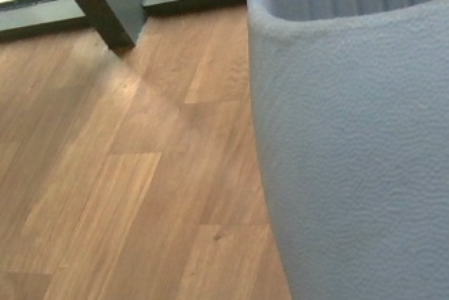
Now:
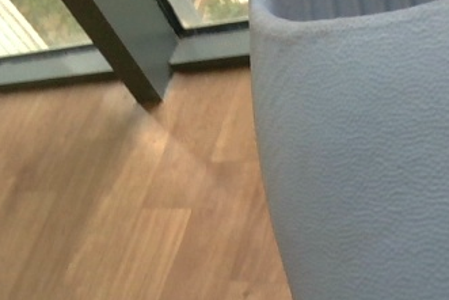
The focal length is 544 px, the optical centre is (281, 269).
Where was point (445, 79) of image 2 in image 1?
moved
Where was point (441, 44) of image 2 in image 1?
moved
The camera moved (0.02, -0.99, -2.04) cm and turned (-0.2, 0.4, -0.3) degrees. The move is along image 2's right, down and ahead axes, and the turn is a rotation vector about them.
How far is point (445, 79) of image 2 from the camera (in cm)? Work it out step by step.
Same point in image 1: it moved, so can't triangulate
Depth by eye ≈ 6.1 cm
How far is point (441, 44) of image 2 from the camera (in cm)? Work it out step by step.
Same point in image 1: it moved, so can't triangulate
Depth by eye ≈ 6.1 cm
